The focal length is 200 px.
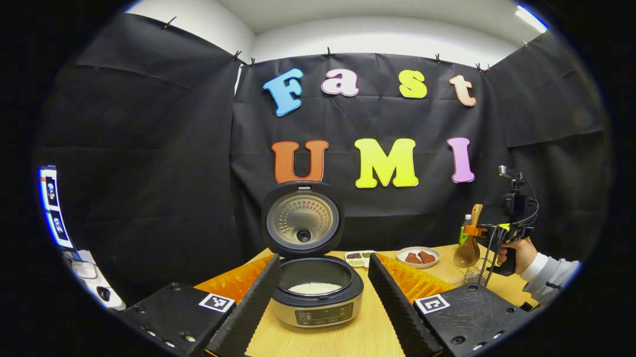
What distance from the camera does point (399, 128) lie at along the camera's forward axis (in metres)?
0.916

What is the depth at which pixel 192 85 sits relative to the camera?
0.721 metres

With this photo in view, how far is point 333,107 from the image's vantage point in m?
0.972

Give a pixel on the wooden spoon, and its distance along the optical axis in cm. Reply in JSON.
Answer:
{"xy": [467, 249], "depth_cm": 39.1}

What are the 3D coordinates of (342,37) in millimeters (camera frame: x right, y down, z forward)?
(160, -1247, 1086)

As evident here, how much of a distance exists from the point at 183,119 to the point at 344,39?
1276 millimetres

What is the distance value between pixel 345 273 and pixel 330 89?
102.2 centimetres

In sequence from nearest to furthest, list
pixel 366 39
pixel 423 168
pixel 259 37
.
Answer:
pixel 423 168, pixel 366 39, pixel 259 37

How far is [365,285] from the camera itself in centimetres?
52.2

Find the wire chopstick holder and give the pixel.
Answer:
(476,274)

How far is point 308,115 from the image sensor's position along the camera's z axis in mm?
989

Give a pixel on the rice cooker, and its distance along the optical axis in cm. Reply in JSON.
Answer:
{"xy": [317, 304], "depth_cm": 28.1}

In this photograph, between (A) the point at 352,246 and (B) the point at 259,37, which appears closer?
(A) the point at 352,246

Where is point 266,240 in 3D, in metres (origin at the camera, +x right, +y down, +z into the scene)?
(-0.136, 0.184, 0.464)

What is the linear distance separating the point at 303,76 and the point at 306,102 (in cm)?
22.2

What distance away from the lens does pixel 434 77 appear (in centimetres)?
86.2

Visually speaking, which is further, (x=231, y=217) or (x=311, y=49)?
(x=311, y=49)

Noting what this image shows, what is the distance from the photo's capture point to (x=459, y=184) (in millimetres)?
817

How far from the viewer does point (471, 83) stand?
0.765 m

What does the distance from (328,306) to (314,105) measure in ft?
3.331
